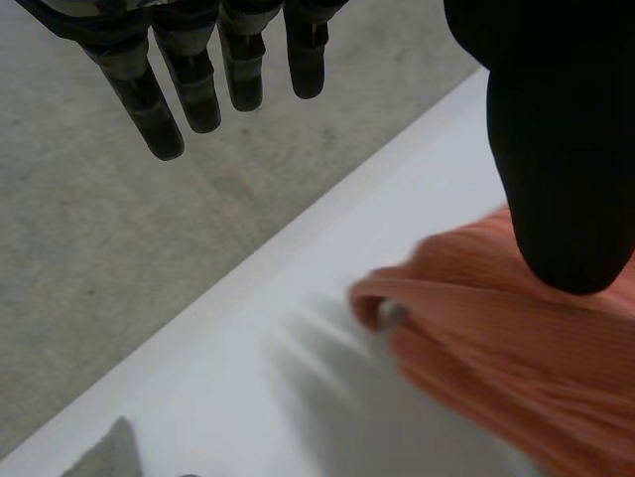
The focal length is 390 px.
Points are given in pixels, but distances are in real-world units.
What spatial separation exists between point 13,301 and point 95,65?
1.060 ft

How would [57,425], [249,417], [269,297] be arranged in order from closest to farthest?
[249,417] < [269,297] < [57,425]

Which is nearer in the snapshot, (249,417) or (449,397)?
(449,397)

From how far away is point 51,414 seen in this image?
1.679 ft

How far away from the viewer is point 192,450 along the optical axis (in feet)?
0.768

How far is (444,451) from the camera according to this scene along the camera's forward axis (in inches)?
5.94

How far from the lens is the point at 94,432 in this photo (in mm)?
364

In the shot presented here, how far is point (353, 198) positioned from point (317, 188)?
15.3cm

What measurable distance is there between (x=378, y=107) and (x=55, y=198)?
51.2 centimetres

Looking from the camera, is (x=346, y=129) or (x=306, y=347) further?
(x=346, y=129)

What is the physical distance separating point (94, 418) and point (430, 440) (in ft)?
1.263

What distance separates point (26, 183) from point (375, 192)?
0.437m

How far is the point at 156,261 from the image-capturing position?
0.553m

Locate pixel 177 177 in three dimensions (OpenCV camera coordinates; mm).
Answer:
(-203, -92, 557)

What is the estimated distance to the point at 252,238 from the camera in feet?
1.985

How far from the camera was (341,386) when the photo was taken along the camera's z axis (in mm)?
207

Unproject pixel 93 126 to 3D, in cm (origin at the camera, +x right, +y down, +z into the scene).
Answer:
(-29.8, -15.3, 51.3)

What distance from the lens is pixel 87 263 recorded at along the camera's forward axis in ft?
1.703

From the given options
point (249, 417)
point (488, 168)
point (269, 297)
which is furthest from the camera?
point (269, 297)

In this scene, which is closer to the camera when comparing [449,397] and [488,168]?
[449,397]

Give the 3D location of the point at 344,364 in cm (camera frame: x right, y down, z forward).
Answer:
(1.5, 7.0, 22.1)

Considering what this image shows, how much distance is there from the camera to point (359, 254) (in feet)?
1.088

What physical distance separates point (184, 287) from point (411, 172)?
0.359 meters
